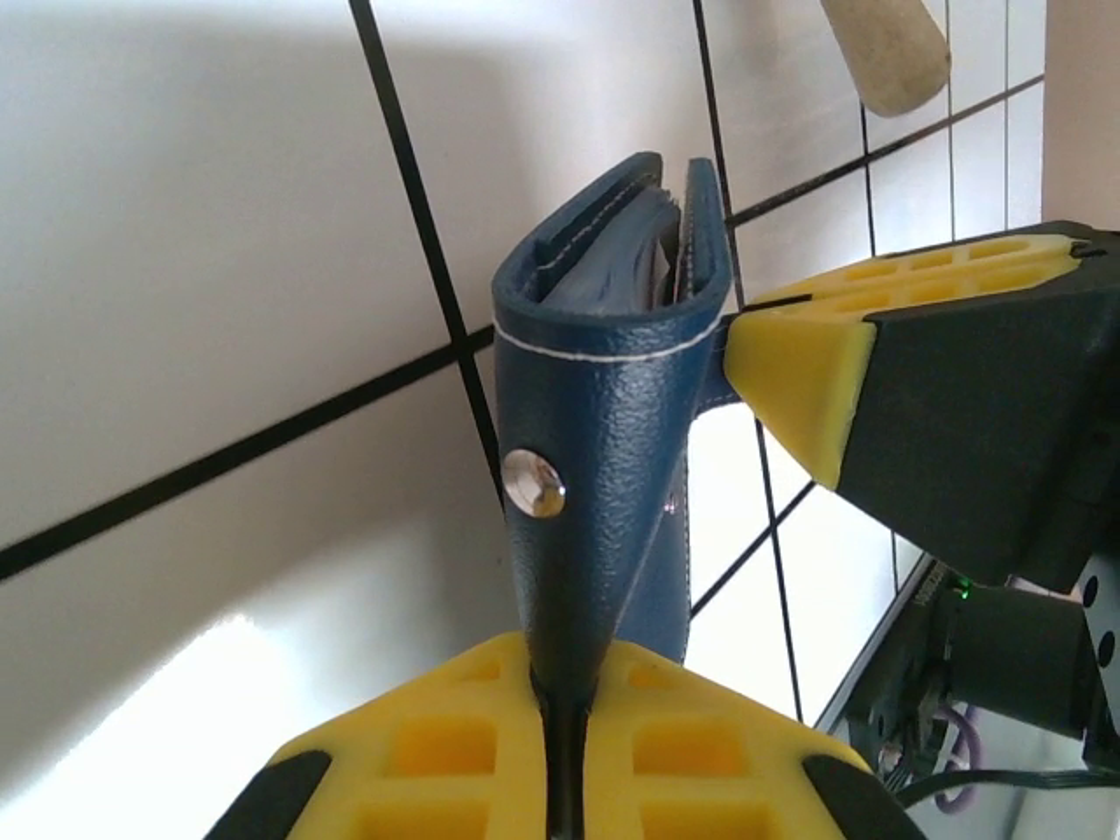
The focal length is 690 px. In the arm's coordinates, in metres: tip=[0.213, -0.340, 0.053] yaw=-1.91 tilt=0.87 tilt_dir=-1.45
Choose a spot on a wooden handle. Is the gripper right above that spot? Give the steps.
Wooden handle: pixel (893, 44)
Spot straight below the gripper: (381, 593)
Gap right in the picture: about 0.123 m
Gap up in the picture: about 0.119 m
Picture right, in the arm's axes = (cos(yaw), sin(yaw)) = (cos(-1.91), sin(-1.91)) = (-0.333, -0.943)
Picture up, in the arm's axes = (-sin(yaw), cos(yaw)) = (0.943, -0.333)
Move = gap right * picture right + gap up * picture up = 0.123 * (-0.333, -0.943) + 0.119 * (0.943, -0.333) = (0.071, -0.156) m
Goal = tip + move = (0.213, -0.340) + (0.071, -0.156) = (0.284, -0.496) m
Length of the move = sqrt(0.071^2 + (-0.156)^2) = 0.171 m
Lined up (within 0.02 m)? 0.171 >= 0.02, so no
